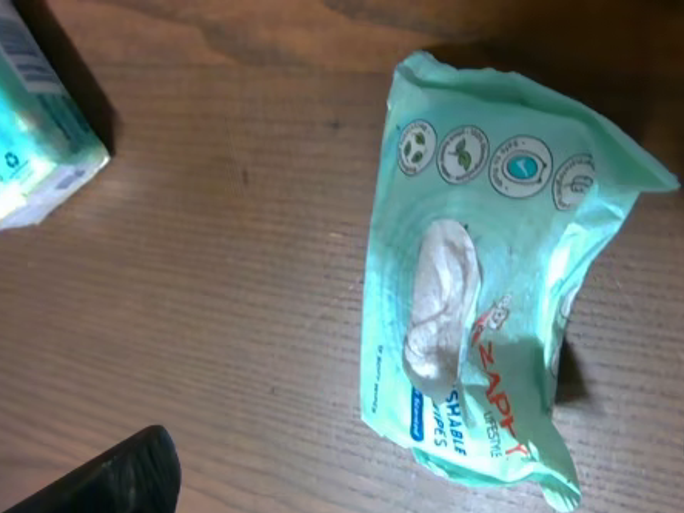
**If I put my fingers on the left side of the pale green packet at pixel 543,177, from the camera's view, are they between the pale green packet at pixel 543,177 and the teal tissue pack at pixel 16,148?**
yes

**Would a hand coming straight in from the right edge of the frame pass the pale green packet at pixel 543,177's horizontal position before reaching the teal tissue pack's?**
yes

